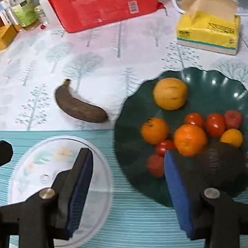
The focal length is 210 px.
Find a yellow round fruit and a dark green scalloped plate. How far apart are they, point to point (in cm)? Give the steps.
Yellow round fruit: pixel (170, 92), depth ≈ 30.9 cm
Dark green scalloped plate: pixel (127, 110), depth ≈ 33.8 cm
Gap in the image plane ≈ 6.9 cm
Depth gap = 33.8 − 30.9 = 2.9 cm
Distance = √(gap in the image plane² + depth gap²) = √(6.9² + 2.9²) = 7.5 cm
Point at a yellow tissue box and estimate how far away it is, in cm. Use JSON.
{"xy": [208, 31], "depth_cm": 37.9}
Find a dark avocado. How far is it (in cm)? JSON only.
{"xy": [223, 161], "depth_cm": 22.2}
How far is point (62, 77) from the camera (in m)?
0.462
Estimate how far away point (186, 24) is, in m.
0.404
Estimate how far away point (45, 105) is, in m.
0.419
